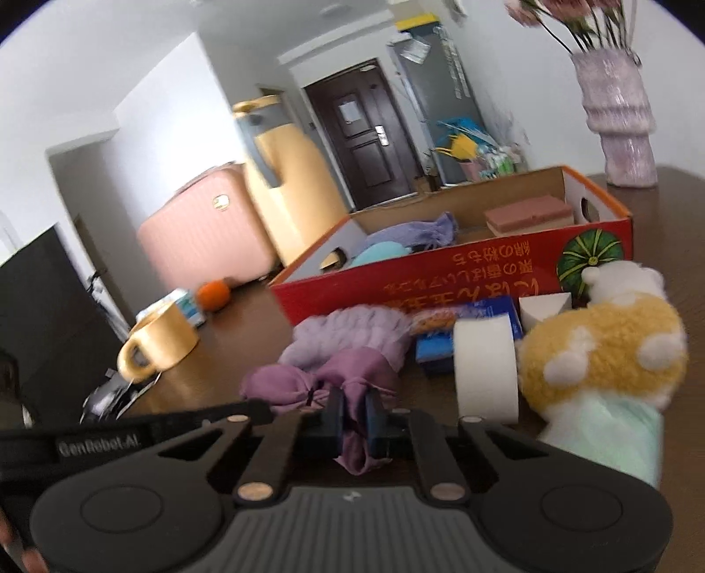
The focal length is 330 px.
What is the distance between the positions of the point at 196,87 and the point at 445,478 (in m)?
3.327

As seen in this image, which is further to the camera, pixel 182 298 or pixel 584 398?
pixel 182 298

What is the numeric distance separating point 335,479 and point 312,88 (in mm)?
5109

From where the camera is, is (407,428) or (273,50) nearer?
(407,428)

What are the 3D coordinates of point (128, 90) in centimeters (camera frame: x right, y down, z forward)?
(-237.5, -238.6, 219.8)

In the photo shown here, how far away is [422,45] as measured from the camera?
2.108 m

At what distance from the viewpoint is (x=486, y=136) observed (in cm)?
196.0

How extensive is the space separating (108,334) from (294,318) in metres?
0.442

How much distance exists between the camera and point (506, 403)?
0.493 ft

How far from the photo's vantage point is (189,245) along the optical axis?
601 millimetres

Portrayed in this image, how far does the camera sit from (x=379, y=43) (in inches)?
131.68

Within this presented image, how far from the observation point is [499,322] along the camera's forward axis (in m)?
0.158

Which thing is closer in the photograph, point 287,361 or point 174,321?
point 287,361

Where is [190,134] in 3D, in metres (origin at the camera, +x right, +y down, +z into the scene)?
(-1.524, -1.706, 2.440)

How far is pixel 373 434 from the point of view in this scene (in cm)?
10.0

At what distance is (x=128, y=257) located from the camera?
333.3 cm

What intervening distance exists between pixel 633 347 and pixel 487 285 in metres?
0.138

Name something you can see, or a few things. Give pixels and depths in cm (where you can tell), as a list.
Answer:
- purple bow [308, 378]
- blue packet [438, 345]: 21.8 cm
- pink sponge block [528, 214]: 32.6 cm
- yellow-and-white plush toy [604, 352]: 11.6 cm
- yellow mug [159, 347]: 43.3 cm
- white foam roll [484, 366]: 15.3 cm
